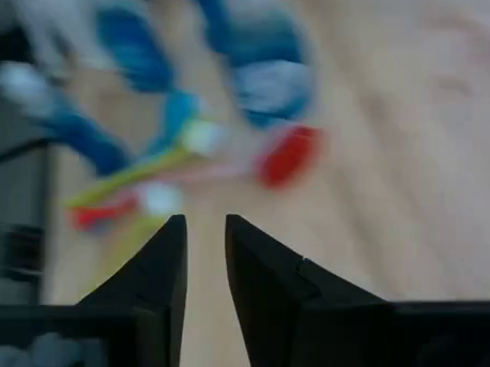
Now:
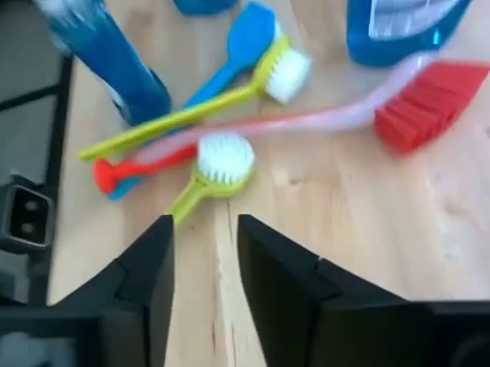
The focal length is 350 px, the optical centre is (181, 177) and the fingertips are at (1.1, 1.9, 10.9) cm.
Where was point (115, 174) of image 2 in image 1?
[88, 217]
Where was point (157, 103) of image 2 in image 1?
[115, 160]
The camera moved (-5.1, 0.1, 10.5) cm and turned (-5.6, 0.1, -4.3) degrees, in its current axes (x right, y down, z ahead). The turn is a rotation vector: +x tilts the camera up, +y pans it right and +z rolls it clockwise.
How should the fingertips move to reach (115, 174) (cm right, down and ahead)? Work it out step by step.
In image 1: (88, 217)
Lens distortion: small
Without the rotation = (88, 217) rotated by (5.6, -0.1, 4.3) degrees = (86, 176)
Shift in x = 86 − 115 = -29 px
Pixels from centre = 86 − 181 = -95 px
Depth = (focal length × move right − pixels from centre × move ahead) / shift = (350 × (-5.1) − (-95) × 10.5) / (-29) = (-1785 − (-997.5)) / (-29) = -787.5 / (-29) = 27.2 cm
Right of the camera = (x − centre x) × depth / focal length = (115 − 181) × 27.2 / 350 = -5.1 cm
Down from the camera = (y − centre y) × depth / focal length = (174 − 177) × 27.2 / 350 = -0.2 cm
From the fingertips = (right, down, depth) − fingertips = (-5.1, -0.2, 27.2) − (1.1, 1.9, 10.9) = (-6.2, -2.1, 16.3) cm
Between the fingers? no
